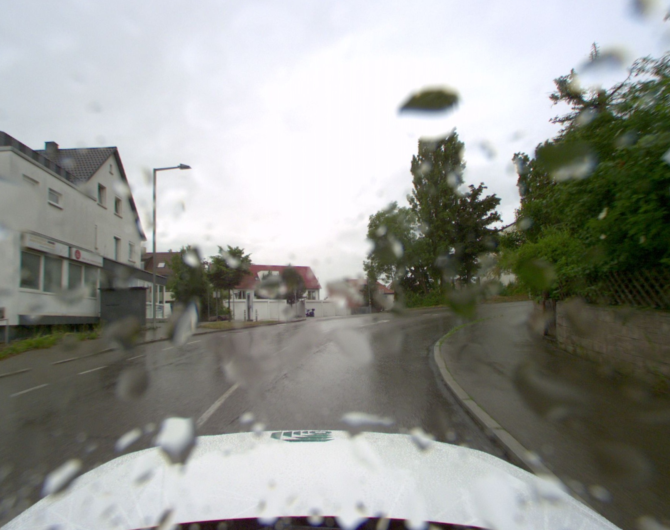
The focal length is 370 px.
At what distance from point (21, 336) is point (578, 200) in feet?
54.4

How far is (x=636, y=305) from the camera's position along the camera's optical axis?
20.3 feet

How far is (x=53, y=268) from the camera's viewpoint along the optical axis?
47.5ft

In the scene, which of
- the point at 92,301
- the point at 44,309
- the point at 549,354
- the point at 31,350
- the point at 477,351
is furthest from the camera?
the point at 92,301

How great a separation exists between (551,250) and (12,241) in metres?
17.7

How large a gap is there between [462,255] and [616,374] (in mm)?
39400

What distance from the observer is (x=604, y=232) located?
611cm

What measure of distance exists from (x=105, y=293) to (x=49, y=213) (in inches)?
173

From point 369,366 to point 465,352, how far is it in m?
2.47

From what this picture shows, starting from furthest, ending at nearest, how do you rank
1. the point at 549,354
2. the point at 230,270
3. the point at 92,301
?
the point at 230,270 → the point at 92,301 → the point at 549,354

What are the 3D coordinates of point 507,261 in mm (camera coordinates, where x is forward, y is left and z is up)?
(14507, -6212, 76)

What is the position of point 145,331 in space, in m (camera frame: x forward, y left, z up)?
(15.69, 8.52, -2.93)

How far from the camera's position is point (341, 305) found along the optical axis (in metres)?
63.2

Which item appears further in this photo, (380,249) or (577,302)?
(380,249)

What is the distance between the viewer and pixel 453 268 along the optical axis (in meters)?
49.1

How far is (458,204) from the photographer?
42681 millimetres

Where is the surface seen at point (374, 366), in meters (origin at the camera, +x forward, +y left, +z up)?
(7.72, -0.77, -2.06)

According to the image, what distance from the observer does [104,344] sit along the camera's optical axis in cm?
1110

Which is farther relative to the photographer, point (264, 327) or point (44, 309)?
point (264, 327)

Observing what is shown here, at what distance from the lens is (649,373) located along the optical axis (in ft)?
18.7

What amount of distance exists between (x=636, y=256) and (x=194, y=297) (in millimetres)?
36648

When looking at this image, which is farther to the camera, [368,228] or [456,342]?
[368,228]

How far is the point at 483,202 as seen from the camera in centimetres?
4372
